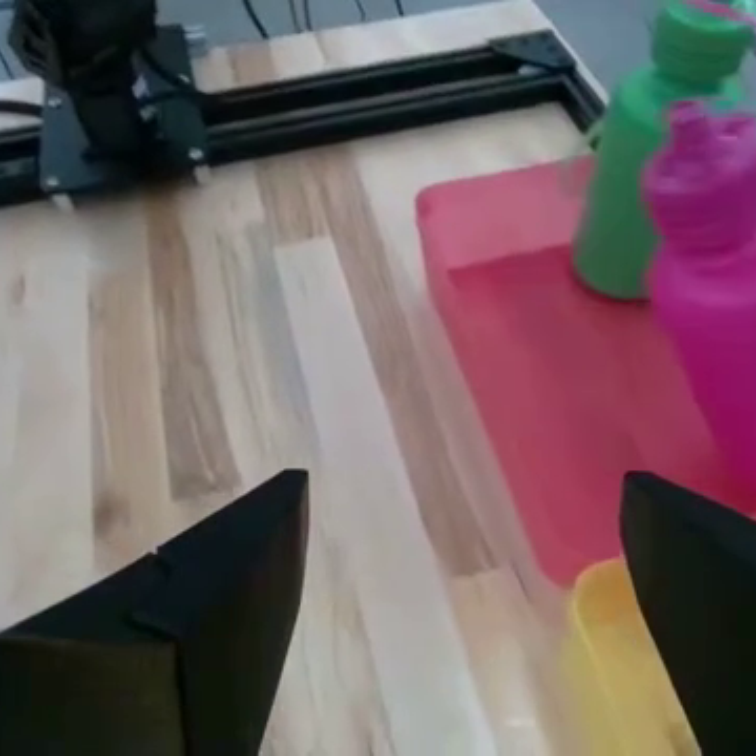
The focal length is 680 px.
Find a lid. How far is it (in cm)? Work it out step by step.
Location: (710, 179)
Edge pixels: (681, 101), (731, 242)
Apparent span = sqrt((731 - 681)^2 + (242 - 101)^2) = 150 px
Real span: about 6.3 cm
Depth = focal length * real span / apparent span = 680 * 6.3 / 150 = 28.6 cm
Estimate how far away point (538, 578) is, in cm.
35.5
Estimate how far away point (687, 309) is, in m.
0.30
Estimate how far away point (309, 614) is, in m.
0.35
